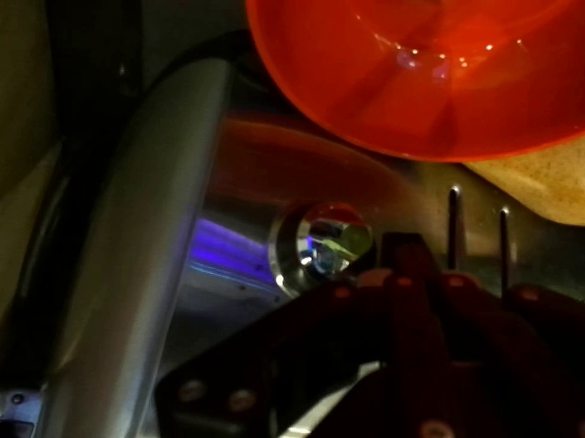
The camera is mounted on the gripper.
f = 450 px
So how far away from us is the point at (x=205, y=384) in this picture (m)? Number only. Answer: 0.088
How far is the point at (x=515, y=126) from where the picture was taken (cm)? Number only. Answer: 16.3
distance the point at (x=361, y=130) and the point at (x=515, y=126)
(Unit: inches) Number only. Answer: 2.3
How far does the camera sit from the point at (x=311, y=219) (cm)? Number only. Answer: 15.3
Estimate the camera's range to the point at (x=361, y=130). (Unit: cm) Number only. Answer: 17.1
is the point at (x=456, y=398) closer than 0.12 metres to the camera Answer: yes
